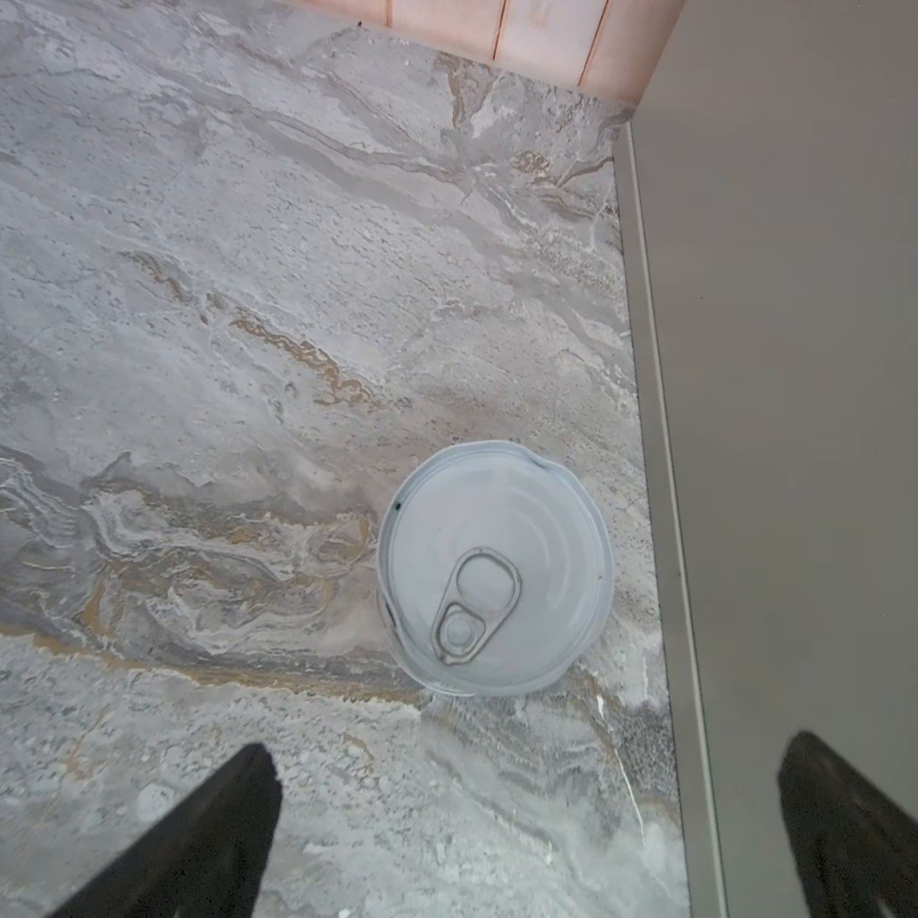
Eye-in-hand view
The gripper's remaining advance to be level with the marble is 19.2 centimetres.
The in-plane displacement between the gripper axis and the marble amounts to 14.0 centimetres left and 6.7 centimetres up.
